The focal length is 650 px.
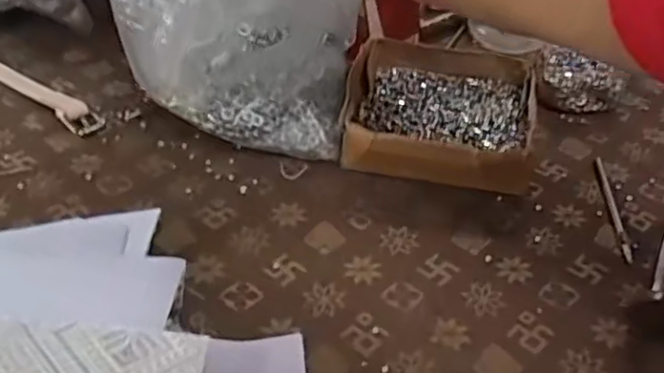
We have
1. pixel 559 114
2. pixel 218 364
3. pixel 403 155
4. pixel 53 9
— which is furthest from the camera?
pixel 53 9

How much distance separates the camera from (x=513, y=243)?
408 mm

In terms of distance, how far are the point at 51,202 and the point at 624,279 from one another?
0.369m

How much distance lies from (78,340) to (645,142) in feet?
1.364

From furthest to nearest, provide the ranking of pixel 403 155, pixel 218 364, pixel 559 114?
pixel 559 114, pixel 403 155, pixel 218 364

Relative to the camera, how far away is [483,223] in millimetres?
421

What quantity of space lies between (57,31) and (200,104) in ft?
0.690

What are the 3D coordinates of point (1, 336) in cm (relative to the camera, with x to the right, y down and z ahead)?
(-13.0, 6.0, 26.8)

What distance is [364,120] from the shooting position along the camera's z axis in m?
0.487

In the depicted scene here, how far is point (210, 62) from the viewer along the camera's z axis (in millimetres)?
430

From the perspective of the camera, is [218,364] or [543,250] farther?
[543,250]

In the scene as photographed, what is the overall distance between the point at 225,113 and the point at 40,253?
6.99 inches

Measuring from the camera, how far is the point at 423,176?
0.442 metres

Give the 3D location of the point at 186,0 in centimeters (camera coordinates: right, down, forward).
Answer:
(-9.1, -11.8, 42.6)

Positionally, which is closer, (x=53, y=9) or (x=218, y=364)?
(x=218, y=364)

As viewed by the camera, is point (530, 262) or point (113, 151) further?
point (113, 151)

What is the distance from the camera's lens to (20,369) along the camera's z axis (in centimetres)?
25.8

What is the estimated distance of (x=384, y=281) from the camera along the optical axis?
0.387m

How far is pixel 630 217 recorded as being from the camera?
421 mm

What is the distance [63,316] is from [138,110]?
0.841 ft

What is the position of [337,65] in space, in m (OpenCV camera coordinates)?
(0.005, -0.091, 0.491)

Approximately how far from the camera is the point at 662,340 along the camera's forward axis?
13.54 inches

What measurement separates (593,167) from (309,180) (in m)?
0.207
